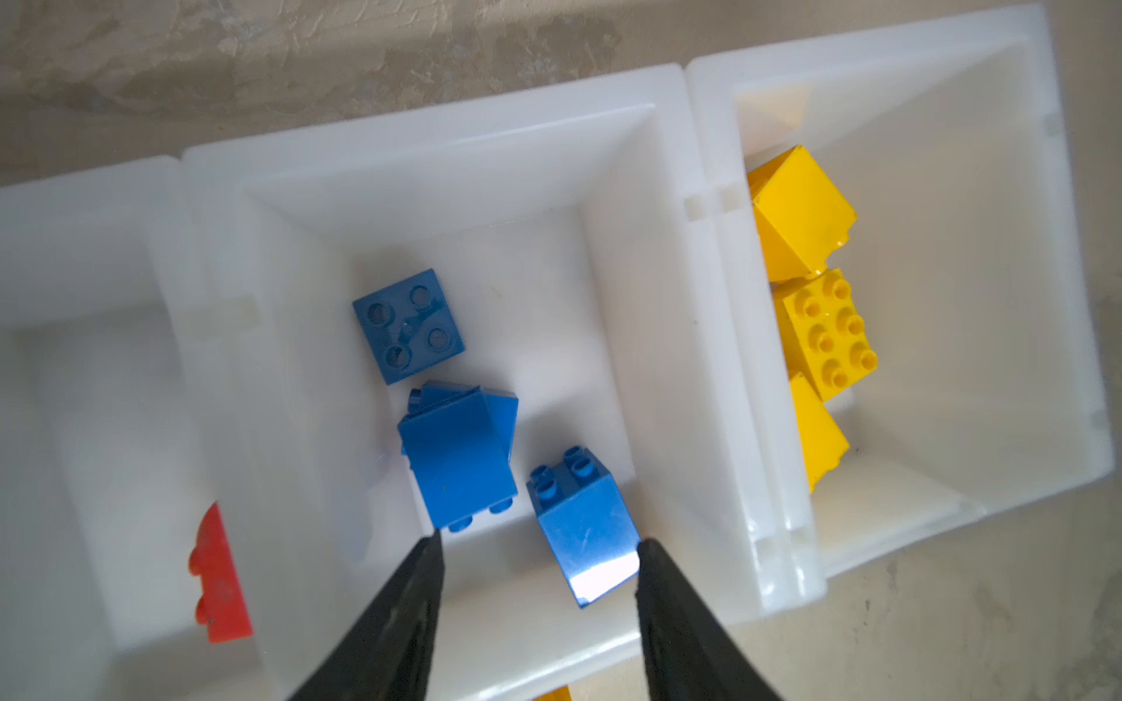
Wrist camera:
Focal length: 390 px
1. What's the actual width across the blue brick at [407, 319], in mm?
The real-world width of the blue brick at [407, 319] is close to 31 millimetres.
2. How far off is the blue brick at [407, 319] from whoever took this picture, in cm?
The blue brick at [407, 319] has a depth from the camera of 14.5 centimetres.
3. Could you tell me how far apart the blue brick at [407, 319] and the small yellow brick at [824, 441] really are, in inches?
The direct distance between the blue brick at [407, 319] and the small yellow brick at [824, 441] works out to 6.8 inches.
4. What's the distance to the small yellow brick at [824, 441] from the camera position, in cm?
The small yellow brick at [824, 441] is at a depth of 16.1 centimetres.
